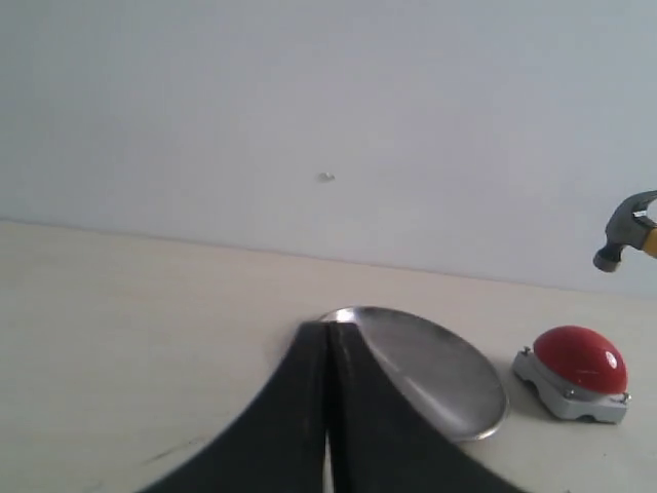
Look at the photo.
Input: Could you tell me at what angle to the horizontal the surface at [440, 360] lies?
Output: 9°
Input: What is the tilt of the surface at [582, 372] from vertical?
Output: 30°
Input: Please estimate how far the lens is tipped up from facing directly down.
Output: 68°
